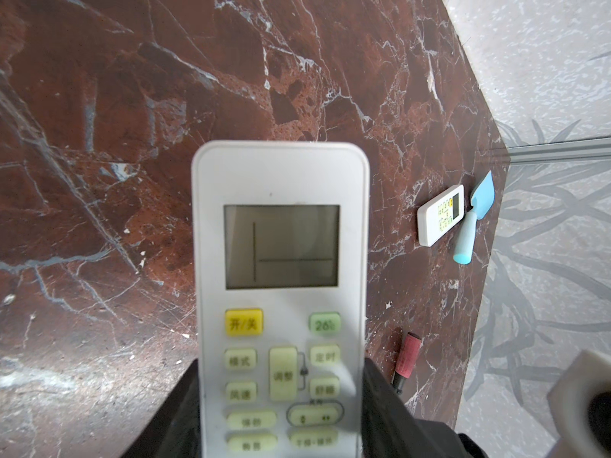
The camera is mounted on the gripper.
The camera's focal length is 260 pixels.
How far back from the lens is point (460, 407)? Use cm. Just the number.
65
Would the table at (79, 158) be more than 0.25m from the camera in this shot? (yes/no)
no
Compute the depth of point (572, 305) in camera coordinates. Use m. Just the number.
0.58
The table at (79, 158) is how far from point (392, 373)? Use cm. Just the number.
42
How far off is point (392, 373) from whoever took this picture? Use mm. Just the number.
382
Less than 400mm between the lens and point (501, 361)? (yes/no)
no
